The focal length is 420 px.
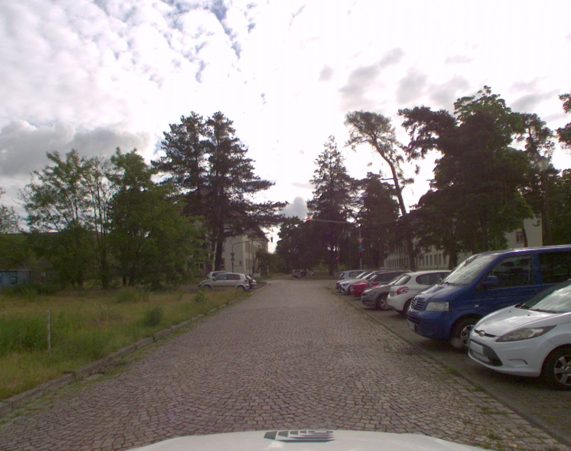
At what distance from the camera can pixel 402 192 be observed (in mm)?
48392

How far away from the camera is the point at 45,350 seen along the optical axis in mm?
7678

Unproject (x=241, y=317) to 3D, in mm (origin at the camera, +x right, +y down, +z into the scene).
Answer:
(-1506, 3094, 14062)

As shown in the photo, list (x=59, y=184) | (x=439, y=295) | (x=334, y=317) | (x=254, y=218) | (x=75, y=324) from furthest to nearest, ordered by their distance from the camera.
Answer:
(x=254, y=218) > (x=59, y=184) > (x=334, y=317) > (x=75, y=324) > (x=439, y=295)

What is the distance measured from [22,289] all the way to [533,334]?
92.9 feet

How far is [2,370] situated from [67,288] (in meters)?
26.7

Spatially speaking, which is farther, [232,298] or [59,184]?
[59,184]

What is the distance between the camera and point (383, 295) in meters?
16.1

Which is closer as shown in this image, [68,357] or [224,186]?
[68,357]

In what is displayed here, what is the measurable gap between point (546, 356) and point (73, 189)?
32321 mm

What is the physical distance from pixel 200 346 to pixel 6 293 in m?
21.1

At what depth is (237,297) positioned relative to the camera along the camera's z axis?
2484 centimetres

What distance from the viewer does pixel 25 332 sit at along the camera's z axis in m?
8.05

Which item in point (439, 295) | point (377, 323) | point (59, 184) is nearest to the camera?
point (439, 295)

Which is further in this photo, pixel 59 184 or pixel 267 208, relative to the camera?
pixel 267 208

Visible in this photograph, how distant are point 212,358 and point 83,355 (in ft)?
7.92

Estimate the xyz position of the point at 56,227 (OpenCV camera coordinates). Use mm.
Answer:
(-16423, 240, 30806)

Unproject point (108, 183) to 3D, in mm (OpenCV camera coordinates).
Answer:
(-11807, -2708, 28874)

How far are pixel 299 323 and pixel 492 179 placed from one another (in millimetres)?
25553

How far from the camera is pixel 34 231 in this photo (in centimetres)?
2806

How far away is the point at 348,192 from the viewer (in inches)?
2844

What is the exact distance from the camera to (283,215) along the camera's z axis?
2000 inches

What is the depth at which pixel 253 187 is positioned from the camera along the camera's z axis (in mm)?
53078
